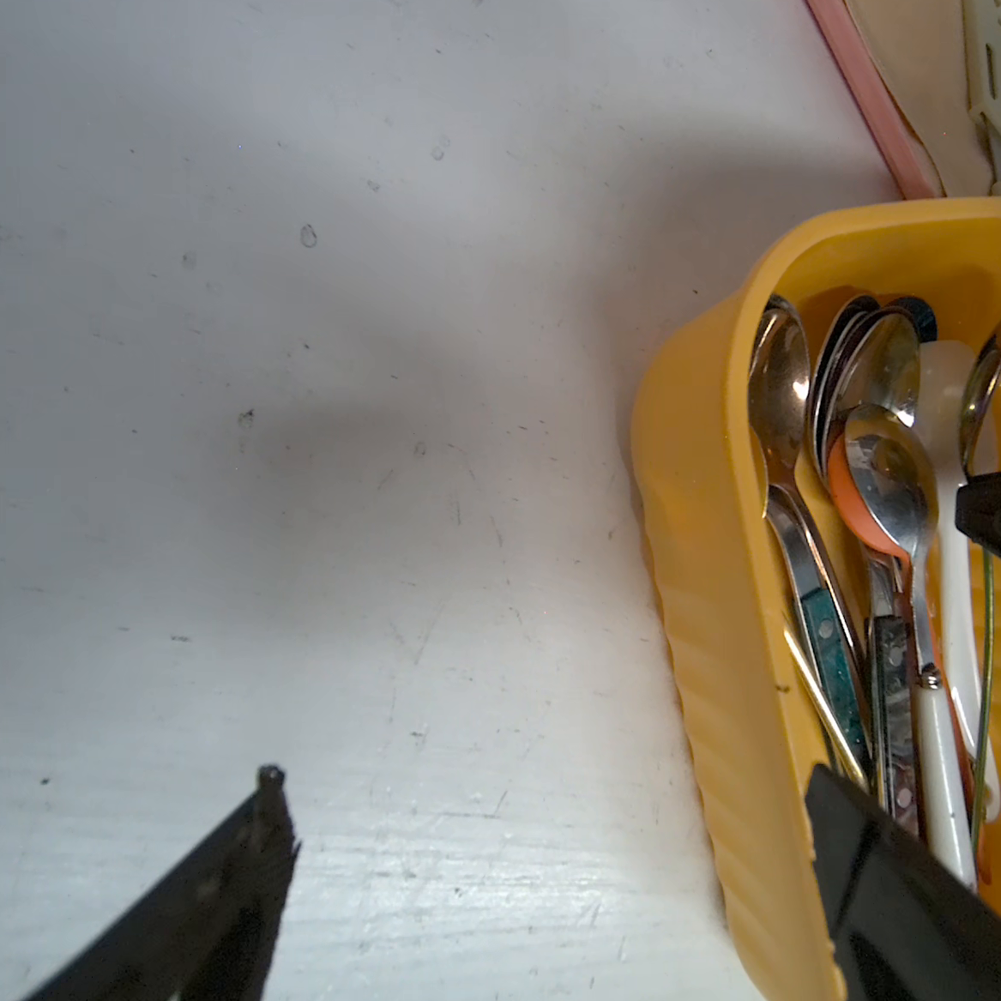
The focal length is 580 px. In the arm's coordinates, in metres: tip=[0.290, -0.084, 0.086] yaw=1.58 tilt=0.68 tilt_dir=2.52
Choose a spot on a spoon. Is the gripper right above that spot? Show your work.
Spoon: pixel (883, 483)
Spot straight below the gripper: (435, 686)
Offset right in the image ≈ 0.144 m
Offset up in the image ≈ 0.055 m
Image right, in the arm's axes = (cos(yaw), sin(yaw)) = (cos(1.58), sin(1.58)) = (-0.009, 1.000)
Image up, in the arm's axes = (-sin(yaw), cos(yaw)) = (-1.000, -0.009)
Move = offset right × image right + offset up × image up = 0.144 × (-0.009, 1.000) + 0.055 × (-1.000, -0.009) = (-0.056, 0.144) m
Goal = tip + move = (0.290, -0.084) + (-0.056, 0.144) = (0.234, 0.060) m
Length of the move = √((-0.056)² + 0.144²) = 0.155 m
Lined up (within 0.02 m)? 0.155 ≥ 0.02, so no
